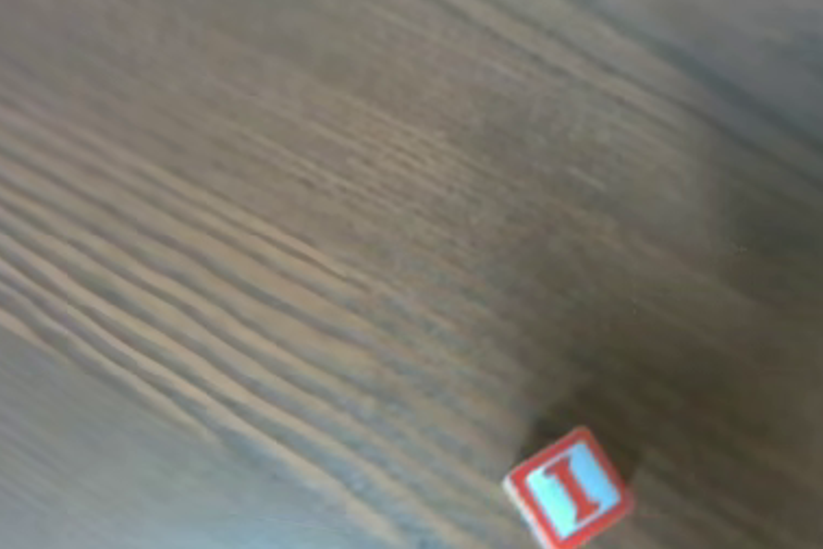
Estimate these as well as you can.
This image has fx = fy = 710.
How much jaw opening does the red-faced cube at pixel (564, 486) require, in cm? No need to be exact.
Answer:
3
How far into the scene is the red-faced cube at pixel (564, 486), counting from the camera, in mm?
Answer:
219
